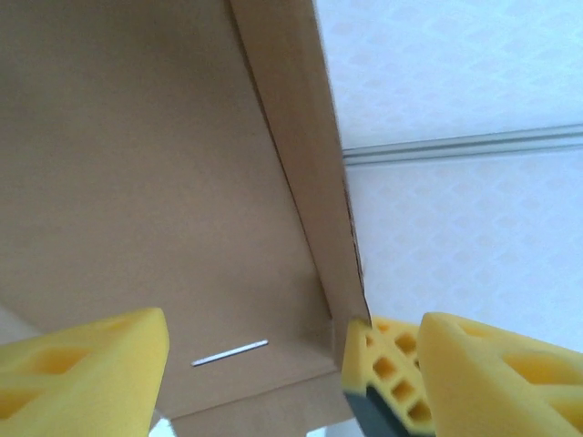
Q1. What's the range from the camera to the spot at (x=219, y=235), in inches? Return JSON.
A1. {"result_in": 7.2}

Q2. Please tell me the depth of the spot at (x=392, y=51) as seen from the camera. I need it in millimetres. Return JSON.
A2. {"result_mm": 443}

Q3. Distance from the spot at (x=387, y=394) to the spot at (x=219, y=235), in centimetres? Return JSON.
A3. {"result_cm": 11.2}

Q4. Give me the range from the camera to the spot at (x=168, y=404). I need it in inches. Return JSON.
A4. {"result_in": 11.1}

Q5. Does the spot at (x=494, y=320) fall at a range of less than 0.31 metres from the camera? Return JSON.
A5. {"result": false}

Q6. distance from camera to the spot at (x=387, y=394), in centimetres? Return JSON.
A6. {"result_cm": 16.6}

